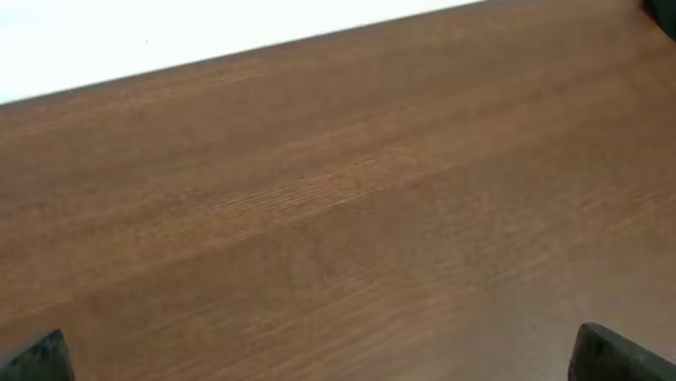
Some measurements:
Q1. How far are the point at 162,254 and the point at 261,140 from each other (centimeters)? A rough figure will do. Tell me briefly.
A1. Roughly 11 cm.

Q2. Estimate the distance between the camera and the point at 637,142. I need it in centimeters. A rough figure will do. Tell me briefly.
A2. It's 47 cm away.

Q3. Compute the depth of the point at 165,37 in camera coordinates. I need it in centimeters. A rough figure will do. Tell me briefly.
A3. Depth: 36 cm.

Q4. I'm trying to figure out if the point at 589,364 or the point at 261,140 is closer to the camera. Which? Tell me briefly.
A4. Should be the point at 589,364.

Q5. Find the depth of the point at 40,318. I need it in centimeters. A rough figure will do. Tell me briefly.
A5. Somewhere near 31 cm.

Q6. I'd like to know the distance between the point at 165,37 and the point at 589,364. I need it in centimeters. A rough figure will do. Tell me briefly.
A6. Straight line: 35 cm.

